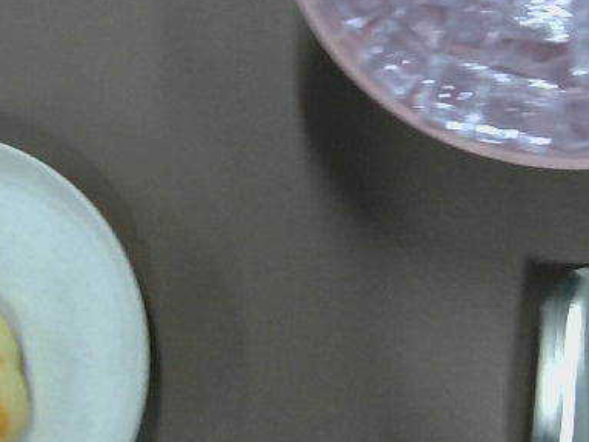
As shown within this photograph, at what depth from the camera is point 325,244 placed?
337 mm

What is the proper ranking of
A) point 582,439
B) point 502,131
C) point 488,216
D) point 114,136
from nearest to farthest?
point 502,131 → point 582,439 → point 488,216 → point 114,136

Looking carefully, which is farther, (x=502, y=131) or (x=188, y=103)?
(x=188, y=103)

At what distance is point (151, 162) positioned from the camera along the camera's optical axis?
0.35 meters

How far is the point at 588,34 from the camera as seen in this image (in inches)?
10.19

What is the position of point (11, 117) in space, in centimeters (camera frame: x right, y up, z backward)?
(-14.0, 5.1, -35.7)

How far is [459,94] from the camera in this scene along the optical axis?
0.25 meters

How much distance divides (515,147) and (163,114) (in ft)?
0.59

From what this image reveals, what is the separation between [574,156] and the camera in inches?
9.04

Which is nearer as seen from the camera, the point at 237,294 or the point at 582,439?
the point at 582,439

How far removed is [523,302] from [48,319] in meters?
0.23

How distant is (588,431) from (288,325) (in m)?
0.14

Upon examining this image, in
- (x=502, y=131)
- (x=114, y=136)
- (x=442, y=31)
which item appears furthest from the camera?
(x=114, y=136)

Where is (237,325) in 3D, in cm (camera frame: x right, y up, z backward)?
(-2.7, -4.9, -34.5)

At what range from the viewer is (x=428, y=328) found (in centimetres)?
33.2

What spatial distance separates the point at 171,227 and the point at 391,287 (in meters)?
0.11

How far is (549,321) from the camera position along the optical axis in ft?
1.03

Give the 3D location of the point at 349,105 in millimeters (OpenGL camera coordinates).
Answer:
(26, 54, -332)

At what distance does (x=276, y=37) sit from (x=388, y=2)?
8.3cm

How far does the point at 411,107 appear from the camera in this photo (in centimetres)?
23.9

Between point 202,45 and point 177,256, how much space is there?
10.2cm

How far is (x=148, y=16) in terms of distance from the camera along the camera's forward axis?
344 millimetres
